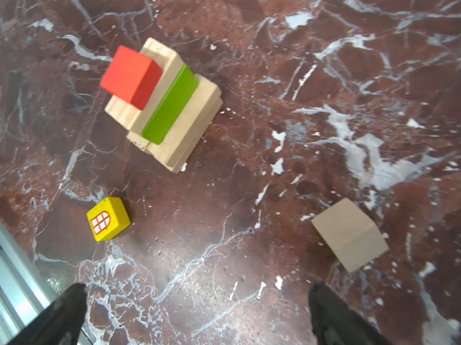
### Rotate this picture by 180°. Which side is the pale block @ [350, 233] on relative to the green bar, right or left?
Left

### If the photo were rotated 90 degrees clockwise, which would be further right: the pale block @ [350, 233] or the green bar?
The green bar

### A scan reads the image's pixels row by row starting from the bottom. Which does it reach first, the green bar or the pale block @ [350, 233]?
The pale block

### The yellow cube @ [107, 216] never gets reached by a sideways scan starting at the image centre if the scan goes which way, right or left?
Right

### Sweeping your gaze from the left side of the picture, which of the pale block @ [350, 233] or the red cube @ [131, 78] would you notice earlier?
The red cube

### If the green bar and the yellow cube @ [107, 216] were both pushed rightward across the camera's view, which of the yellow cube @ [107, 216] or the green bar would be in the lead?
The green bar

